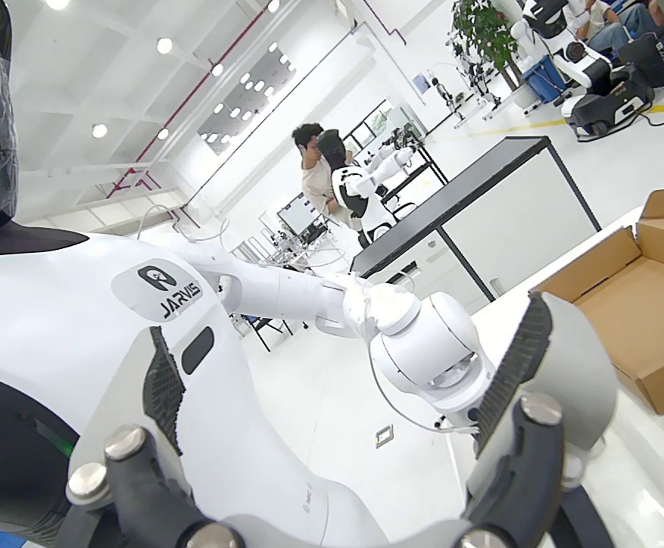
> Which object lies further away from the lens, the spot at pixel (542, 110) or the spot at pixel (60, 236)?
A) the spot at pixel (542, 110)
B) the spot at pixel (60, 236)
A
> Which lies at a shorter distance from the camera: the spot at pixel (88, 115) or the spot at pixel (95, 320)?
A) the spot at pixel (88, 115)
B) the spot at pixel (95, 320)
B
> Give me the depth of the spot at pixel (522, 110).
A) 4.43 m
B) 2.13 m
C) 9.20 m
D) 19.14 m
A
